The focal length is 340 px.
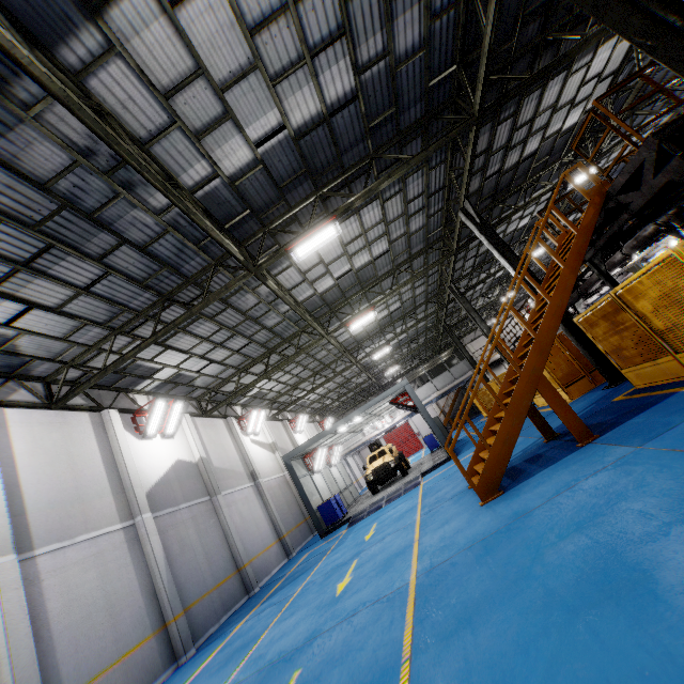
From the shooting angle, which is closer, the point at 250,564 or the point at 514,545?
the point at 514,545

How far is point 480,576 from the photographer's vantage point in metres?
4.32

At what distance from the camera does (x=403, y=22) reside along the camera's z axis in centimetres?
744

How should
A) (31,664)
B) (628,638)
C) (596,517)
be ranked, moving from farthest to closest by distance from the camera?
(31,664)
(596,517)
(628,638)

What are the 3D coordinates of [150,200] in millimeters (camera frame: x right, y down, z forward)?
(-4389, -3240, 7824)

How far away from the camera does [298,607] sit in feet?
25.8

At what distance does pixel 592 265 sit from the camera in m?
9.77

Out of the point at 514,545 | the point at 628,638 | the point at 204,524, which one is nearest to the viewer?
the point at 628,638

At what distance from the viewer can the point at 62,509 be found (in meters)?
9.10

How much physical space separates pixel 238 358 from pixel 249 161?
10328 millimetres

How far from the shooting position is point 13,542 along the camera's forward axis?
759cm

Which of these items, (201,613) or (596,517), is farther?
(201,613)

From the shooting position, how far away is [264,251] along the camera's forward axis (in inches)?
443

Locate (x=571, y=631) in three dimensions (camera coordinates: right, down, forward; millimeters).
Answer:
(1801, 2272, 2688)

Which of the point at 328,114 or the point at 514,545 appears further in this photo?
the point at 328,114

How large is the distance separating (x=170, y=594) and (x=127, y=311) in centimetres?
852

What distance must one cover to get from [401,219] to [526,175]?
749cm

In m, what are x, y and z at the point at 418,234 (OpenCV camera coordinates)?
(3.51, -4.93, 15.70)

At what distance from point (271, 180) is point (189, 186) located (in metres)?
2.07

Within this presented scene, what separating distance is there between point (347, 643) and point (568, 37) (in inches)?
582

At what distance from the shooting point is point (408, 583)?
5469mm

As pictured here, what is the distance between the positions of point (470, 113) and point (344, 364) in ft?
64.5

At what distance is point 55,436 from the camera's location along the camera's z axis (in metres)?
10.1
